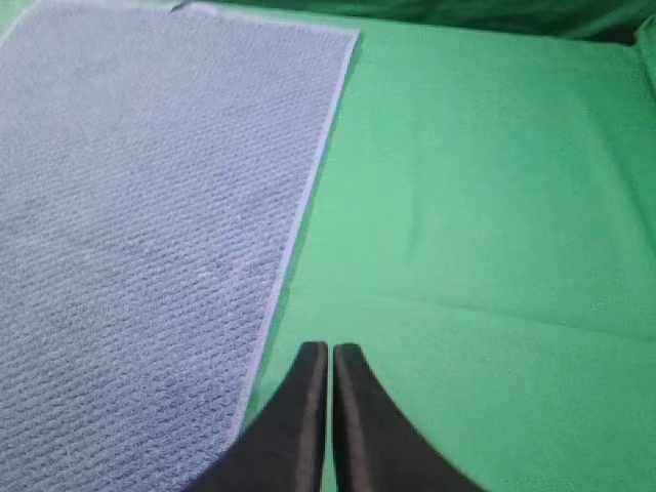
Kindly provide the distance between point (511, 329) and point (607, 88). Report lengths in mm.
I'd say 301 mm.

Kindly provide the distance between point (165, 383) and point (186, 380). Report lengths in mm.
I'd say 14 mm.

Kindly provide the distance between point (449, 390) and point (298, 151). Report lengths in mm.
I'd say 256 mm.

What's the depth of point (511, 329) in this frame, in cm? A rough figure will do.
Roughly 38 cm from the viewpoint.

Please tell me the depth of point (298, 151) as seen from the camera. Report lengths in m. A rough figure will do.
0.49 m from the camera.

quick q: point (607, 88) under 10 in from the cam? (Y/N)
N

